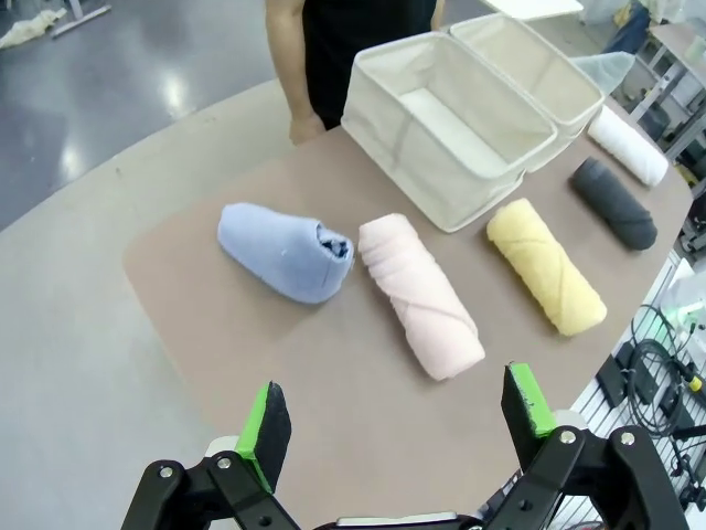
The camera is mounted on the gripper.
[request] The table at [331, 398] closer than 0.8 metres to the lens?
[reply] yep
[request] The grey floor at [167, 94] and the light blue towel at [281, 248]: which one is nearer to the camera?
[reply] the light blue towel
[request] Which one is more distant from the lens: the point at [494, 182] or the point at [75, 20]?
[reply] the point at [75, 20]
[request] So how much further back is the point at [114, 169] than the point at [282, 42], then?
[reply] 0.870 metres
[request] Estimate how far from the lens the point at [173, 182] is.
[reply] 1.541 metres
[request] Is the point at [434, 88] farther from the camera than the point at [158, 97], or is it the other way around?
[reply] the point at [158, 97]
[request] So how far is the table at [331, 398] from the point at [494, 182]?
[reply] 0.350 metres
